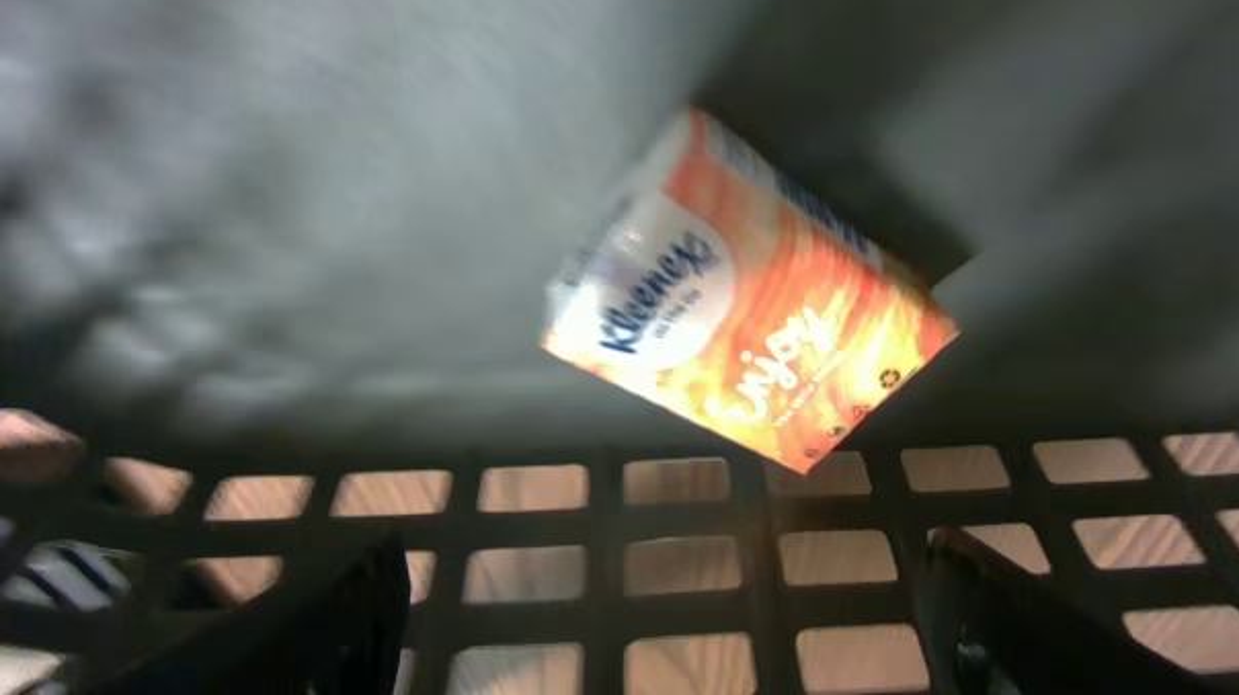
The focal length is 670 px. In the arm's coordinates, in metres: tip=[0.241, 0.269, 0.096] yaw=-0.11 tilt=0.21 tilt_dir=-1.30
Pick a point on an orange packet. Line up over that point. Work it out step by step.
Orange packet: pixel (731, 306)
Going straight down, the gripper lands at: (641, 394)
Gap right in the picture ≈ 0.016 m
Gap up in the picture ≈ 0.017 m
Picture right, in the arm's axes = (cos(yaw), sin(yaw)) = (cos(-0.11), sin(-0.11)) = (0.994, -0.110)
Picture up, in the arm's axes = (-sin(yaw), cos(yaw)) = (0.110, 0.994)
Move = gap right × picture right + gap up × picture up = 0.016 × (0.994, -0.110) + 0.017 × (0.110, 0.994) = (0.018, 0.015) m
New position = tip + move = (0.241, 0.269) + (0.018, 0.015) = (0.259, 0.284) m
Length of the move = √(0.018² + 0.015²) = 0.023 m
Lined up to begin with (within 0.02 m)? 0.023 ≥ 0.02, so no
